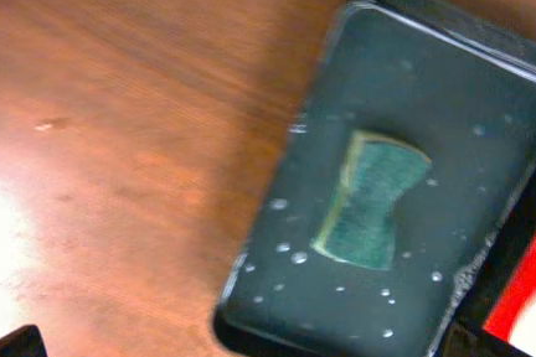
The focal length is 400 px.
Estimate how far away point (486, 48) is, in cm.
28.1
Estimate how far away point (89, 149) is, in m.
0.31
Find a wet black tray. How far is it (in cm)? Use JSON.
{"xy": [470, 92], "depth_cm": 29.2}
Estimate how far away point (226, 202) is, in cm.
31.6
